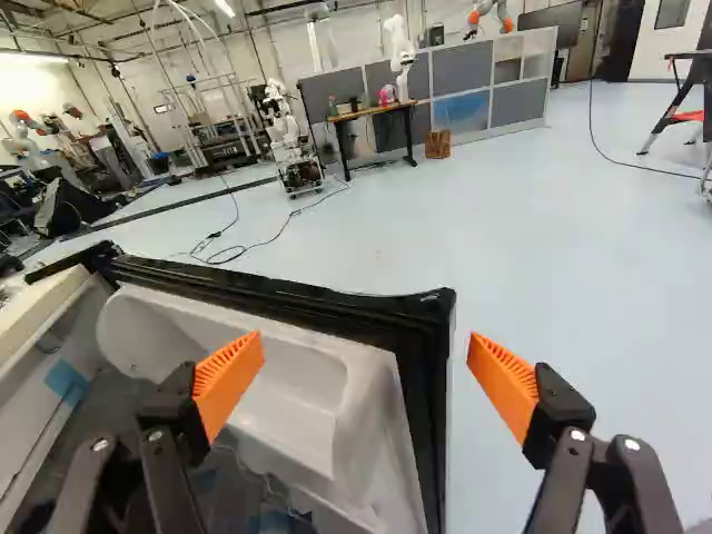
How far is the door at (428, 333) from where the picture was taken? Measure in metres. 0.162 metres
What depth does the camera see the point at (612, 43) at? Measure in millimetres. 6602 millimetres
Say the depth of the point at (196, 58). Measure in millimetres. 6199 millimetres
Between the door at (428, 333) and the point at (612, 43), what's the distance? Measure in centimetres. 1100.4 centimetres
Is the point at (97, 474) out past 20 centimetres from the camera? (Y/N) N
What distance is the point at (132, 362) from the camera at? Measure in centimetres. 34.9 centimetres
